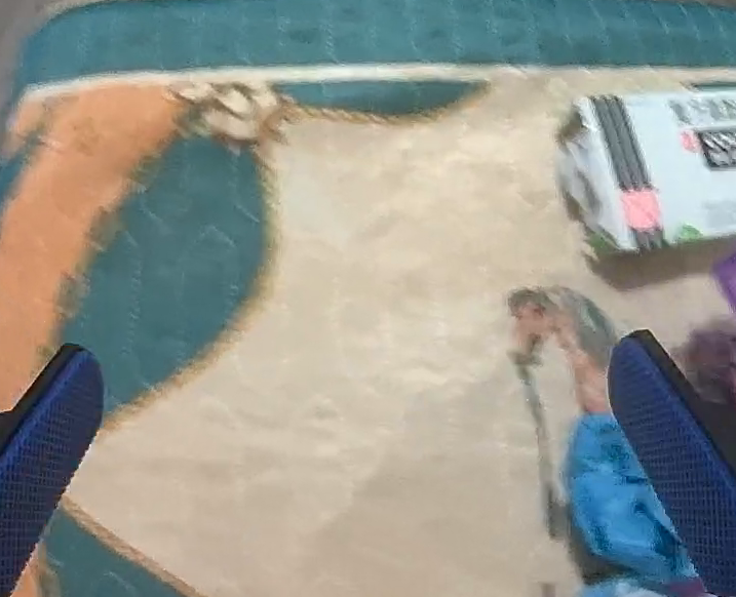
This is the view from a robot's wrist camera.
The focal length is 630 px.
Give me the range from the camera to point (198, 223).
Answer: 23.6 cm
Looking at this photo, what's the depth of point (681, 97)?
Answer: 24.9 cm
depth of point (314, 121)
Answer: 24.9 cm
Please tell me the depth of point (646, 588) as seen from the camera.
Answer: 18.1 cm
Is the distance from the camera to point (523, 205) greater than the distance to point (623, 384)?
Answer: Yes
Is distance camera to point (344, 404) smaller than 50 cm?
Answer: Yes
